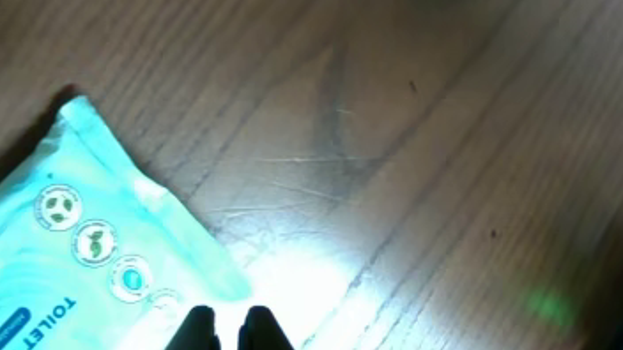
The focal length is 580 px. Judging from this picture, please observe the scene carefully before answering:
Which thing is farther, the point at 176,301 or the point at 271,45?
the point at 271,45

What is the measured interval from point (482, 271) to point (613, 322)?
8.7 cm

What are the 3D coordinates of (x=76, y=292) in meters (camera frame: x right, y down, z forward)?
(-0.069, 0.035, 0.164)

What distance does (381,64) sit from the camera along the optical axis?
0.226m

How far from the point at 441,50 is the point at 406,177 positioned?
53 millimetres

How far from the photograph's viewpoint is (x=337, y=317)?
23.7cm

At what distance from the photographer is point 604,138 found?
0.928ft

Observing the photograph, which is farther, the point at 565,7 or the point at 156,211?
the point at 565,7

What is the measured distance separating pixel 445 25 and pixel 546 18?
0.168 feet

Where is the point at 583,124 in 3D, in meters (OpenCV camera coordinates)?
(0.120, -0.023, 0.276)

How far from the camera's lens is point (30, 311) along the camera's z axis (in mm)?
160

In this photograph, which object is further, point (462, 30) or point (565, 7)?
point (565, 7)

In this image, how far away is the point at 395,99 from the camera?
9.10 inches

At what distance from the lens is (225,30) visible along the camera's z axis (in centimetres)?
19.7

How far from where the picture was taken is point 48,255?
162mm

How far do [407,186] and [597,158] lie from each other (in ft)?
0.330

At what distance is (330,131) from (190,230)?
2.71 inches

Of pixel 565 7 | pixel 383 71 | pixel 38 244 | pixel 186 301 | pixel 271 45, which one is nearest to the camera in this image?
pixel 38 244

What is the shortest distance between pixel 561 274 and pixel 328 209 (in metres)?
0.127

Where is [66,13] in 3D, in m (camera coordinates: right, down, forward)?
(-0.079, -0.052, 0.173)

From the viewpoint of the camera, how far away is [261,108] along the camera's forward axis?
208 mm

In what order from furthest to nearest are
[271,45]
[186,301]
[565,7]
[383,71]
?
[565,7] > [383,71] > [271,45] > [186,301]

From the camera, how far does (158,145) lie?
19.3 cm
